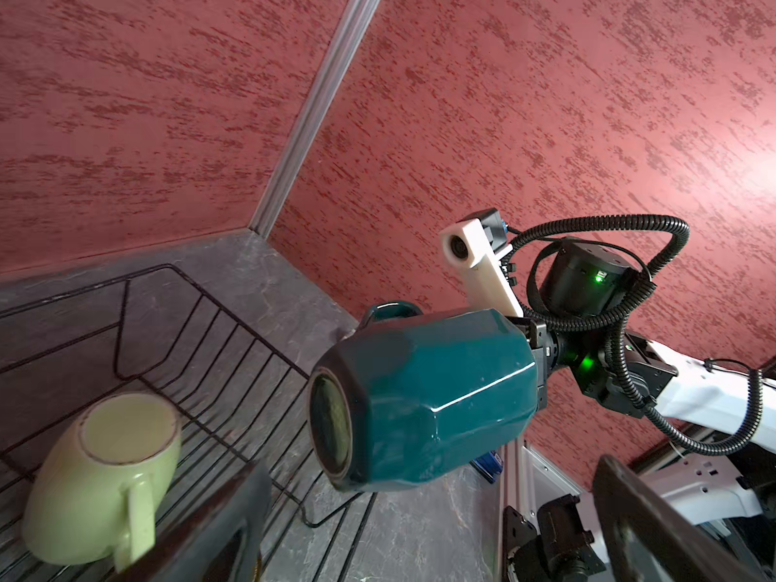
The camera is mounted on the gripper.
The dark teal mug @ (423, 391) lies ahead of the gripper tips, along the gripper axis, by 5 cm.
